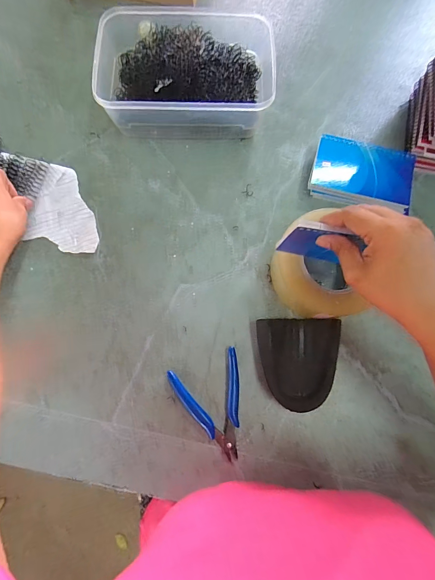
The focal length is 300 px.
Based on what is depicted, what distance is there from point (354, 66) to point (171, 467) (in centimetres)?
65.9

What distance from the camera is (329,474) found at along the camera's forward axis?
1.137ft

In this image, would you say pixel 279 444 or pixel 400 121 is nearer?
pixel 279 444

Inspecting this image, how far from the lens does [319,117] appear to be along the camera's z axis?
0.463 meters

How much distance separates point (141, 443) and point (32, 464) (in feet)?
0.399

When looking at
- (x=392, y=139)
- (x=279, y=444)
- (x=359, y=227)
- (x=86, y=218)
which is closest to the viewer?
(x=359, y=227)

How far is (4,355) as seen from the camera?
0.362m

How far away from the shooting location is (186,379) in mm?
368

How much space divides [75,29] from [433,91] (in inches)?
21.84

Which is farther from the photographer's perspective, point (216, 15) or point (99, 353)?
point (216, 15)

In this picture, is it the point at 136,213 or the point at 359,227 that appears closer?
the point at 359,227

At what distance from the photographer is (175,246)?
15.88 inches

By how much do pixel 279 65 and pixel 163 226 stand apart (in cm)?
33.1

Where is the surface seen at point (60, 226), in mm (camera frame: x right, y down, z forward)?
(-212, -86, 405)

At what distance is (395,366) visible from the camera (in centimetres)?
37.1

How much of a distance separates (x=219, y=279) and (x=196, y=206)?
0.357ft

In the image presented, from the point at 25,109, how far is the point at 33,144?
0.225 feet

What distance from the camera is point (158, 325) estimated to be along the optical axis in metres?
0.380

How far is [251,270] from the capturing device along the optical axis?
0.397m

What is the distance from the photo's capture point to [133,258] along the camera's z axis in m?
0.399

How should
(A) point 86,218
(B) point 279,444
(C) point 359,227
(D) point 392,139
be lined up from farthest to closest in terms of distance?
1. (D) point 392,139
2. (A) point 86,218
3. (B) point 279,444
4. (C) point 359,227

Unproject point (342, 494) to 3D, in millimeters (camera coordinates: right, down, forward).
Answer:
(105, 172, 252)

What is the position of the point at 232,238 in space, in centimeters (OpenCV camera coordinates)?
(2.1, -7.0, 40.8)
